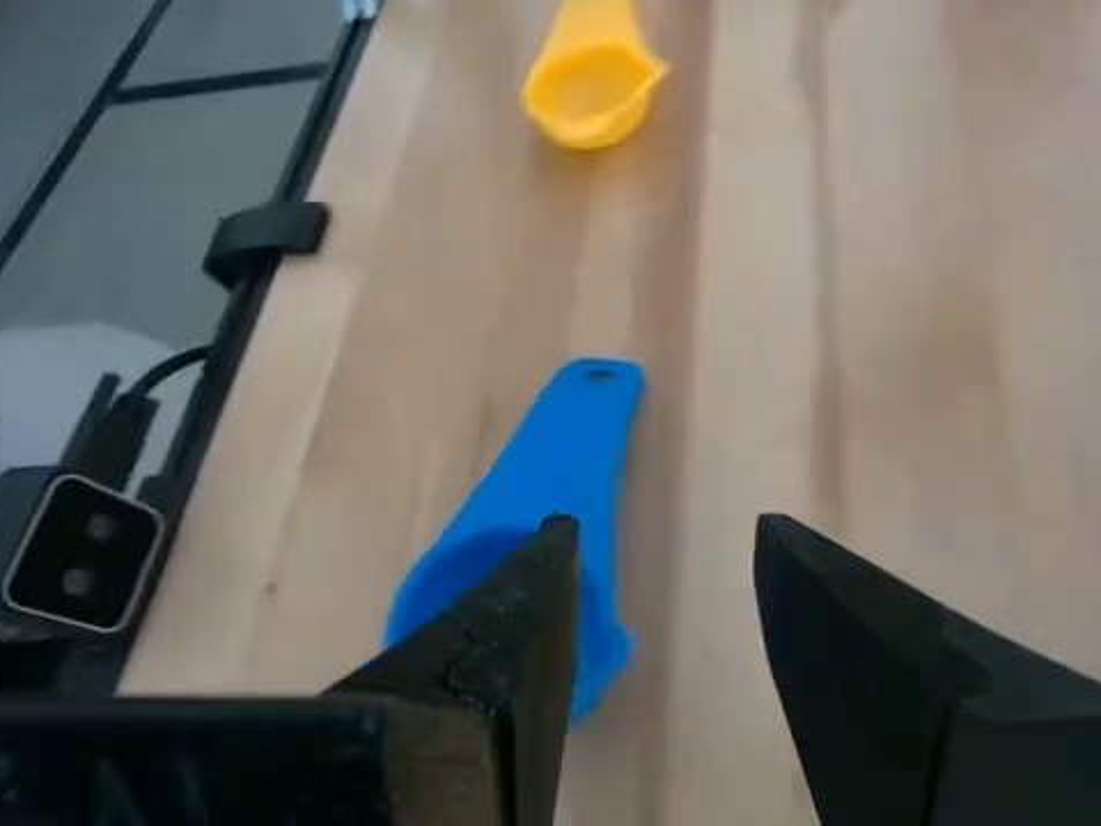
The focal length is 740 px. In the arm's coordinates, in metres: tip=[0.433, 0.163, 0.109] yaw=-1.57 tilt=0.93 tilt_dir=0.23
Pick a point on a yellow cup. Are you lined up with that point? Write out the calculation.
Yellow cup: pixel (590, 67)
Where the gripper would land if it went straight down: (747, 684)
Gap right in the picture ≈ -0.038 m
Gap up in the picture ≈ 0.240 m
Picture right, in the arm's axes = (cos(yaw), sin(yaw)) = (cos(-1.57), sin(-1.57)) = (0.001, -1.000)
Picture up, in the arm's axes = (-sin(yaw), cos(yaw)) = (1.000, 0.001)
Move = gap right · picture right + gap up · picture up = -0.038 · (0.001, -1.000) + 0.240 · (1.000, 0.001) = (0.240, 0.038) m
Goal = tip + move = (0.433, 0.163) + (0.240, 0.038) = (0.673, 0.201) m
Length of the move = √(0.240² + 0.038²) = 0.243 m
Lined up (within 0.02 m)? 0.243 ≥ 0.02, so no
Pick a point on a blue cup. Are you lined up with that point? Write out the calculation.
Blue cup: pixel (558, 469)
Where the gripper would land if it went straight down: (747, 684)
Gap right in the picture ≈ -0.046 m
Gap up in the picture ≈ 0.057 m
Picture right, in the arm's axes = (cos(yaw), sin(yaw)) = (cos(-1.57), sin(-1.57)) = (0.001, -1.000)
Picture up, in the arm's axes = (-sin(yaw), cos(yaw)) = (1.000, 0.001)
Move = gap right · picture right + gap up · picture up = -0.046 · (0.001, -1.000) + 0.057 · (1.000, 0.001) = (0.057, 0.046) m
Goal = tip + move = (0.433, 0.163) + (0.057, 0.046) = (0.490, 0.209) m
Length of the move = √(0.057² + 0.046²) = 0.073 m
Lined up (within 0.02 m)? 0.073 ≥ 0.02, so no
